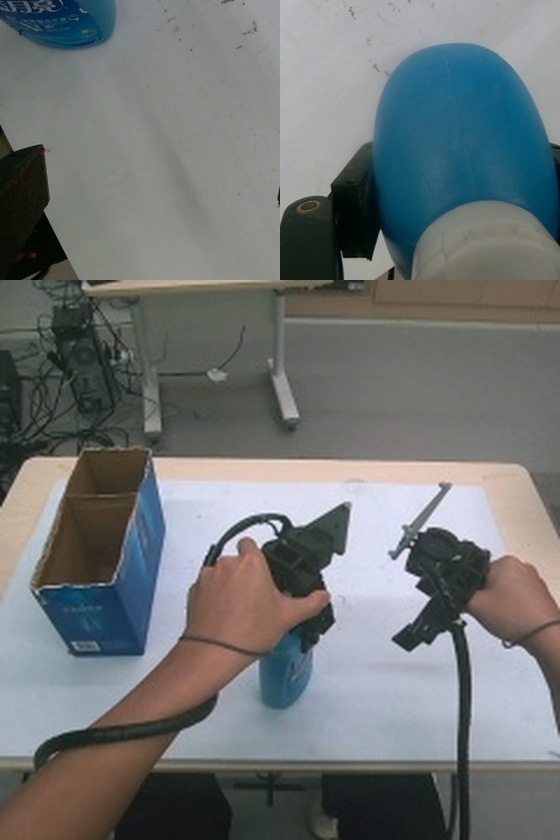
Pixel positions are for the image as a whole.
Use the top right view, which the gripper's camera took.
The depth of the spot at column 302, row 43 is 0.204 metres.
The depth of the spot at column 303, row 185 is 0.240 metres.
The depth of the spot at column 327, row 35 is 0.203 metres.
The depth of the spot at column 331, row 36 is 0.203 metres.
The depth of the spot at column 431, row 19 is 0.203 metres.
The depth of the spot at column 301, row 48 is 0.205 metres.
